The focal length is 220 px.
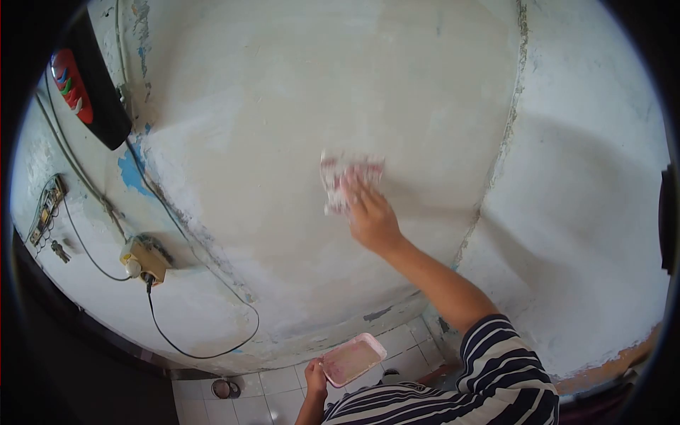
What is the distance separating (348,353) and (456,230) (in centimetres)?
57.2

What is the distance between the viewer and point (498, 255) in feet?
2.127

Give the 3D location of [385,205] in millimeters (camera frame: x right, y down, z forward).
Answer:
(72, -24, 378)

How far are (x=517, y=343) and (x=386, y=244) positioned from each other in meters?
0.284

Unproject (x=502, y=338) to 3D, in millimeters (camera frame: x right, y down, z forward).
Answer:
(250, 188, 239)

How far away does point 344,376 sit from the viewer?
0.515 metres

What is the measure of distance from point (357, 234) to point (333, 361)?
44.1 cm

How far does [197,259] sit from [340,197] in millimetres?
332

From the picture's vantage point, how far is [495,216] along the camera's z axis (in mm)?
629

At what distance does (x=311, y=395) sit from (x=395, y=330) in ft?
3.886

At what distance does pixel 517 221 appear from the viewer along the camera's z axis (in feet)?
1.748

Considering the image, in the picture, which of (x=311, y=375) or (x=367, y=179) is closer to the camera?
(x=367, y=179)

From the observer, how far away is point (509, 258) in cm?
59.8

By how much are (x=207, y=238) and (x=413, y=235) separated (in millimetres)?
551

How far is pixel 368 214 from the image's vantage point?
1.197 feet

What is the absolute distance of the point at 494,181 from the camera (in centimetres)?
58.8

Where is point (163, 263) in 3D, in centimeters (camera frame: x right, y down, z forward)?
(-37.0, 9.1, 32.7)

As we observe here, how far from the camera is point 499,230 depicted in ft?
2.038

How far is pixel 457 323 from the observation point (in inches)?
13.15

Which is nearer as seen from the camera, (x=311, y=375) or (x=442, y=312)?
(x=442, y=312)
